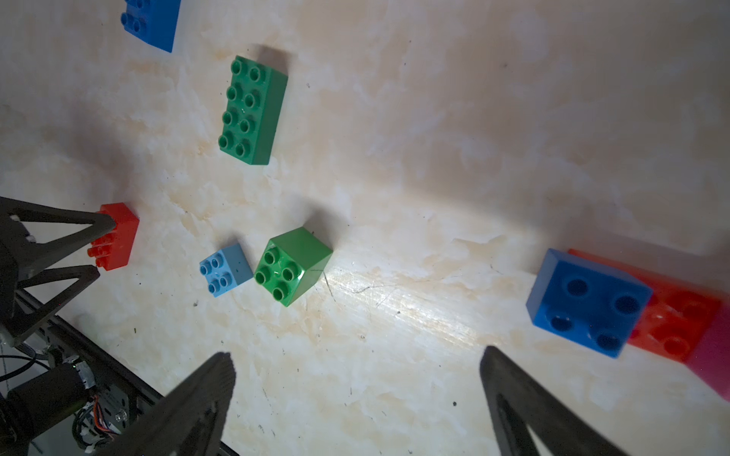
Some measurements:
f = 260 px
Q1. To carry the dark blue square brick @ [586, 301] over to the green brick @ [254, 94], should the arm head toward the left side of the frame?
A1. Yes.

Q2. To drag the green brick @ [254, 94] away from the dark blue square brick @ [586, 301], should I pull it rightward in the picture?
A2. No.

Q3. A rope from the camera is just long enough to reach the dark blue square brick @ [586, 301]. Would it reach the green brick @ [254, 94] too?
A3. No.

